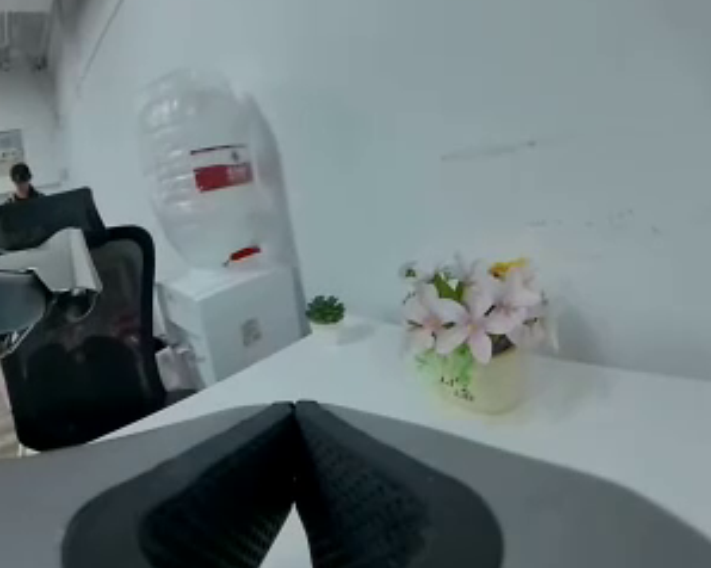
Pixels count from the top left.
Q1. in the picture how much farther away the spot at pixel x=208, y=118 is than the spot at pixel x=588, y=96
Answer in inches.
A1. roughly 12.9 inches

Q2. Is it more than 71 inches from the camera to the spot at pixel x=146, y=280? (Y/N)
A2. N

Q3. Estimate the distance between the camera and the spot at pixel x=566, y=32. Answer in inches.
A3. roughly 15.6 inches

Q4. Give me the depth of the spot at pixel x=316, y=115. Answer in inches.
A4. roughly 28.8 inches

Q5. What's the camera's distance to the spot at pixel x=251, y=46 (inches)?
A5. roughly 31.0 inches

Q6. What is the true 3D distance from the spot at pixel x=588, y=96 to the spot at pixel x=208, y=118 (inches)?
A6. roughly 29.9 inches

